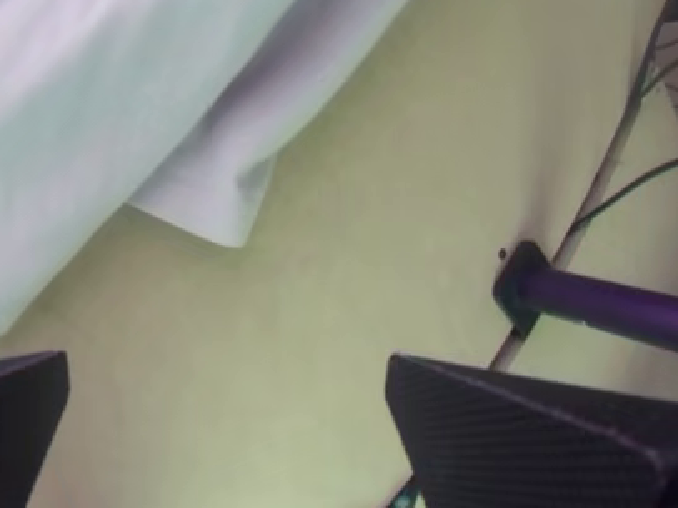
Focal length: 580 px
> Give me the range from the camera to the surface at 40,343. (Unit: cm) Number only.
21.5
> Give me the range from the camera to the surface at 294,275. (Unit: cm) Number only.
27.2
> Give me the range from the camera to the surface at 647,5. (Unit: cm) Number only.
42.1
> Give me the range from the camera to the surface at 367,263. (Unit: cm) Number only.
29.3
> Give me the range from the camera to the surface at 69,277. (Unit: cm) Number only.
21.7
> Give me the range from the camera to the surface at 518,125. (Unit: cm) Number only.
34.0
